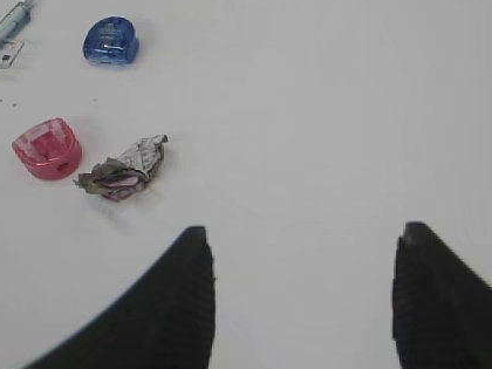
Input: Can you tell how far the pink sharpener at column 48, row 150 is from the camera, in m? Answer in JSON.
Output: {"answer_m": 0.384}
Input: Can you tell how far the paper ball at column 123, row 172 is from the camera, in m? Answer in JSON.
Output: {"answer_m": 0.368}
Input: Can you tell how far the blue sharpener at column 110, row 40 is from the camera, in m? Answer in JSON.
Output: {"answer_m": 0.445}
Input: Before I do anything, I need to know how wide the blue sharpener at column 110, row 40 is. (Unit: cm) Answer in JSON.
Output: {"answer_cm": 3.9}
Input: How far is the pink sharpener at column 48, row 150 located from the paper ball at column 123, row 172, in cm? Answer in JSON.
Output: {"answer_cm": 5.8}
